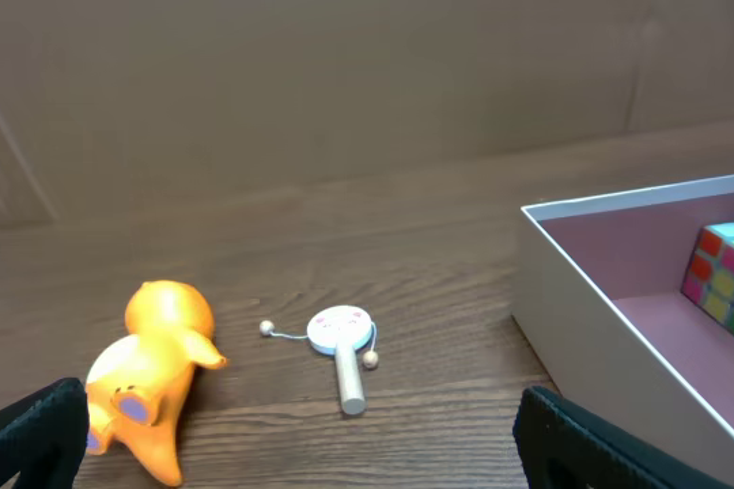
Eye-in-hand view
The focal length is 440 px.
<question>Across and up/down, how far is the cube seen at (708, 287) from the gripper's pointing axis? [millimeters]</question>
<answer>Right by 271 mm / down by 82 mm</answer>
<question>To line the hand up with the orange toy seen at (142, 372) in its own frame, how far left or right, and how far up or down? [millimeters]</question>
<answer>Left by 92 mm / down by 101 mm</answer>
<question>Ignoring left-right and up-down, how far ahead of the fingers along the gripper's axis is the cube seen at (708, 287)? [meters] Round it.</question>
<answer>0.18 m</answer>
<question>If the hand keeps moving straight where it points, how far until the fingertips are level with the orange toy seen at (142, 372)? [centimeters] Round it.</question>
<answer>12 cm</answer>
